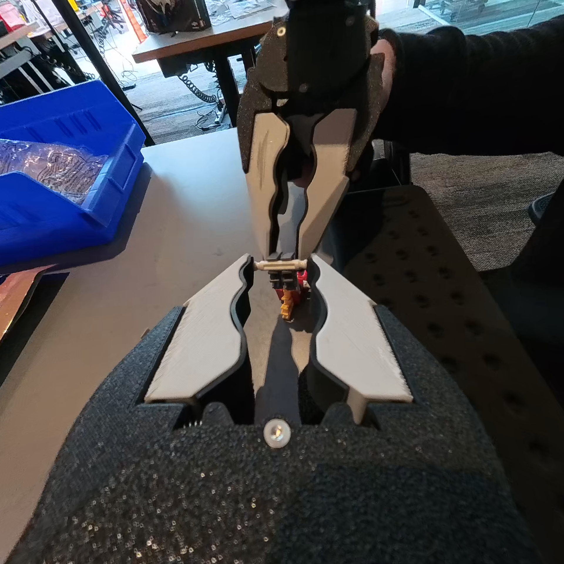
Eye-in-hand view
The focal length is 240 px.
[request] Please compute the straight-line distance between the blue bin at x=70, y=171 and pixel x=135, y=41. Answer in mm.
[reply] 5394 mm.
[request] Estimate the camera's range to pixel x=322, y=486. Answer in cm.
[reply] 4.4 cm.
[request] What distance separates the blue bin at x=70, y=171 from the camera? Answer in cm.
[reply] 30.6 cm.
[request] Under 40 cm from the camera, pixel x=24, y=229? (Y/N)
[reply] Y.
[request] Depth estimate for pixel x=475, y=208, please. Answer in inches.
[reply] 44.1 in.
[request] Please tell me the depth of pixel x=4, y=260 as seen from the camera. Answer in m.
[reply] 0.296 m.
